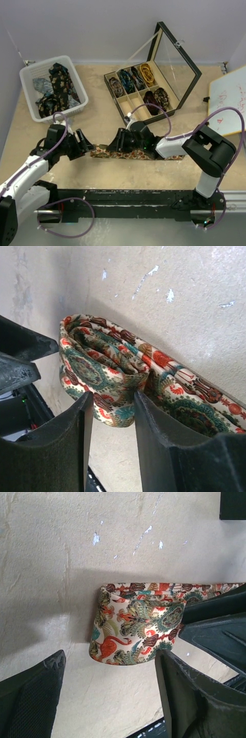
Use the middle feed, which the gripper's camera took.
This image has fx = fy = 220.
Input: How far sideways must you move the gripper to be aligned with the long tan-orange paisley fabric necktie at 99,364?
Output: left 0.9 centimetres
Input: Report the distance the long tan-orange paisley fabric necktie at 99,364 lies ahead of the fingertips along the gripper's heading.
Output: 1.5 centimetres
